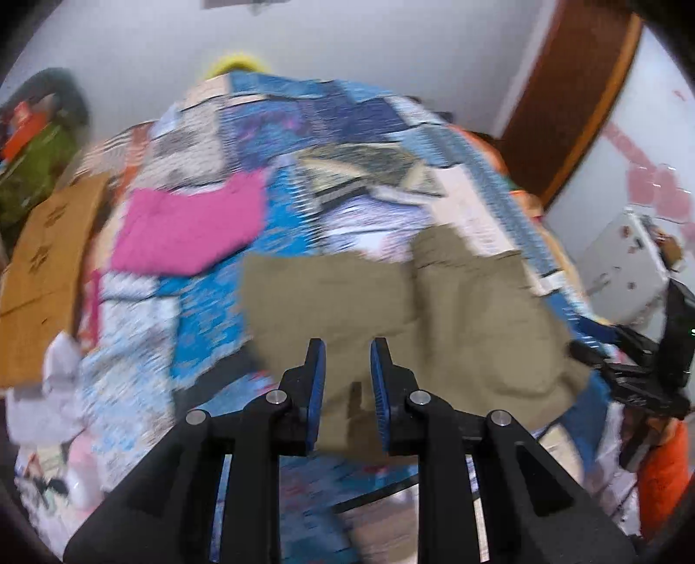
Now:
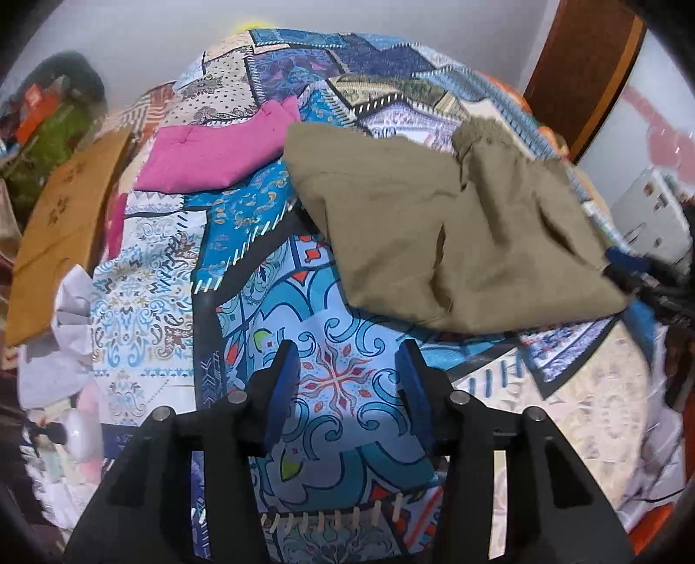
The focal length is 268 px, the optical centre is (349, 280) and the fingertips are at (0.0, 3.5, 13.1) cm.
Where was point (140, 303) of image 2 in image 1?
[125, 395]
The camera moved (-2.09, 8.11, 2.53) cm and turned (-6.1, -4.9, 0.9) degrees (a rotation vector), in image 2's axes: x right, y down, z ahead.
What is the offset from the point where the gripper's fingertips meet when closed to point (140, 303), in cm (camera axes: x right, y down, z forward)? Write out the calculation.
Match in image 1: (125, 395)
Lens distortion: too large to triangulate
Depth ≈ 19.2 cm
Right of the camera ≈ -19.4 cm
Down from the camera ≈ 2.2 cm
Offset = (right, down, depth) - fingertips = (-19.4, 2.2, 19.2) - (0.0, 3.5, 13.1) = (-19.4, -1.3, 6.1) cm
If I closed now, would that point be between the fingertips? no
